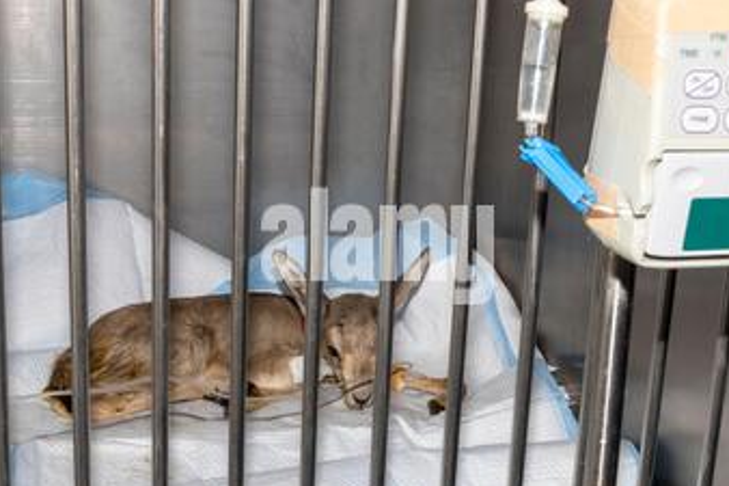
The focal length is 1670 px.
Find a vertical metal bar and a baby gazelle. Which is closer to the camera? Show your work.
Vertical metal bar: pixel (523, 376), depth ≈ 132.1 cm
Baby gazelle: pixel (212, 351), depth ≈ 198.6 cm
Compare the depths: 132.1 < 198.6
Closer to the camera: vertical metal bar
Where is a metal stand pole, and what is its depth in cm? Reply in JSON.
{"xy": [602, 428], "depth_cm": 113.9}
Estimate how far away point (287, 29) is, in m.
2.350
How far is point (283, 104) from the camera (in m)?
2.376
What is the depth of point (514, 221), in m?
2.240
